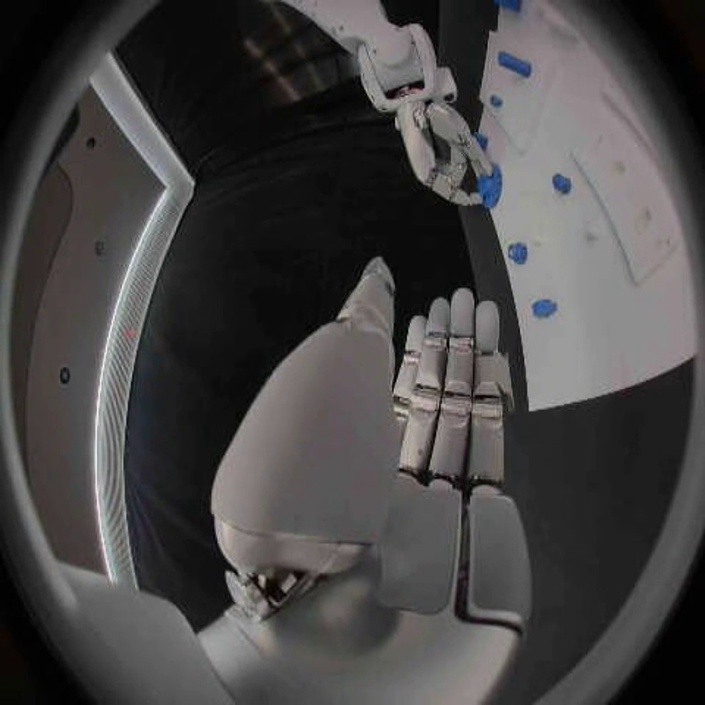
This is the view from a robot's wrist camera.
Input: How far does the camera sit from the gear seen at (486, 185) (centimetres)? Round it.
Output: 24 centimetres
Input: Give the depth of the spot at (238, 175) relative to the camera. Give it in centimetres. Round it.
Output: 103 centimetres
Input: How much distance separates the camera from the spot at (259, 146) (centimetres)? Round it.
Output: 106 centimetres
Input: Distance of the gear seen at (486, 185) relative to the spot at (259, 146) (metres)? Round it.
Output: 1.59 metres
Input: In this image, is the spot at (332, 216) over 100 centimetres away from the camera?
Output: no
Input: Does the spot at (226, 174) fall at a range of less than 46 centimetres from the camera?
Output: no
